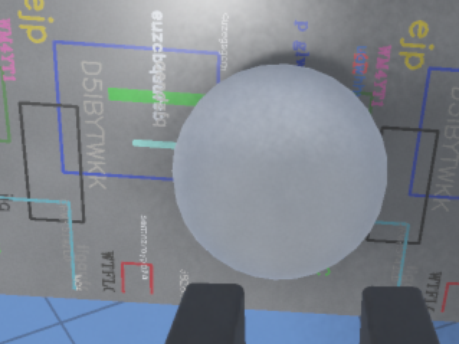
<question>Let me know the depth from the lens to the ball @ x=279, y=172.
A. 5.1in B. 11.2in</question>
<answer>A.</answer>
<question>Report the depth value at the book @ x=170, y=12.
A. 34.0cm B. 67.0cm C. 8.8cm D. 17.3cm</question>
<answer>D.</answer>
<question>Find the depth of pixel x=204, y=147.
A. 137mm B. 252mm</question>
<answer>A.</answer>
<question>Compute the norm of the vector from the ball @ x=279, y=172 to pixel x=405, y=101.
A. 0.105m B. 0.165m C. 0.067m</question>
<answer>C.</answer>
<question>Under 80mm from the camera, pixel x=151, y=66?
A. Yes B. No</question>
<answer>B.</answer>
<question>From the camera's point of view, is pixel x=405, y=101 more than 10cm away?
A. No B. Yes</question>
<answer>B.</answer>
